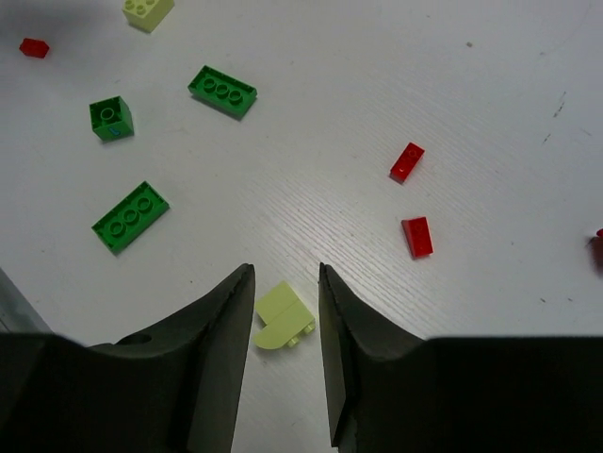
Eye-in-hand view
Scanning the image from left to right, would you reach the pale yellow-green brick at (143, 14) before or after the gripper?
before
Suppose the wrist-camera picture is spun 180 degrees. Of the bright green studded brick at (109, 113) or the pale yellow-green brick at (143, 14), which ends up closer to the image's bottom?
the pale yellow-green brick
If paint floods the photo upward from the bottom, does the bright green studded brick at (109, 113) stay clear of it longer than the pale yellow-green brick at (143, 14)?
no
